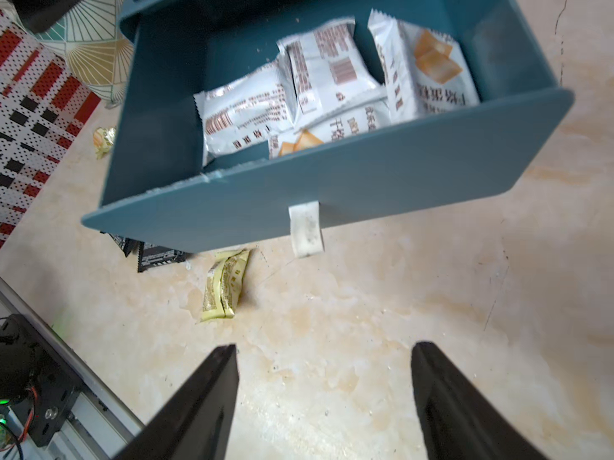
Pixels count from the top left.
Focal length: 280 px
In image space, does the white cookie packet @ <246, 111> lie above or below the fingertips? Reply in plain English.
In the image, the white cookie packet @ <246, 111> is above the fingertips.
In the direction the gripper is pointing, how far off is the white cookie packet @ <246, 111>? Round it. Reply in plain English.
Depth-wise, along the approach, the white cookie packet @ <246, 111> lies in front of the fingers by 0.11m.
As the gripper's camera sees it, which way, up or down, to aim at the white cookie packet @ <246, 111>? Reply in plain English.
Pointing the TCP at the white cookie packet @ <246, 111> means moving it in the image up.
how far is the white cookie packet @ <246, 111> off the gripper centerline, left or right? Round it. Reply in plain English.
The left/right gap between the gripper fingers and the white cookie packet @ <246, 111> measures 0.05m to the left.
